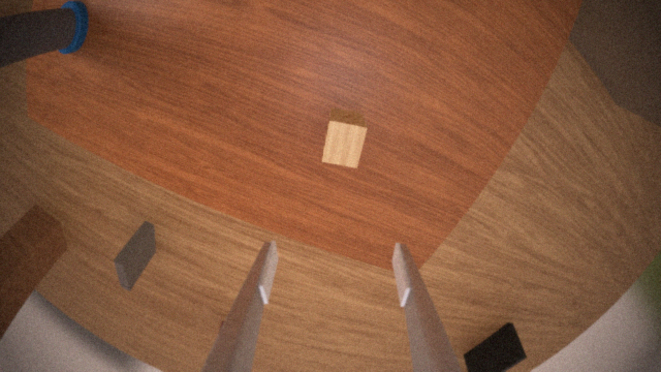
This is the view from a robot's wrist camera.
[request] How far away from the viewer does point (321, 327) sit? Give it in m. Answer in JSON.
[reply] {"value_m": 1.65}
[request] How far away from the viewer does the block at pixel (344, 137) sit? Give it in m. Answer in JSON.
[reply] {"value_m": 0.27}
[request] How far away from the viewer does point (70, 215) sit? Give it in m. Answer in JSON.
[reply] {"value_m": 1.28}
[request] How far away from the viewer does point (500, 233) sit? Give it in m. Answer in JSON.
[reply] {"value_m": 1.20}
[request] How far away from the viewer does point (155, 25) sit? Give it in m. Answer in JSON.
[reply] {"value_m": 0.25}
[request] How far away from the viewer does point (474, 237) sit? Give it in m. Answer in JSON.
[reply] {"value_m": 1.22}
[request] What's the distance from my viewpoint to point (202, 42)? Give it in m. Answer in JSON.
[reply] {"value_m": 0.27}
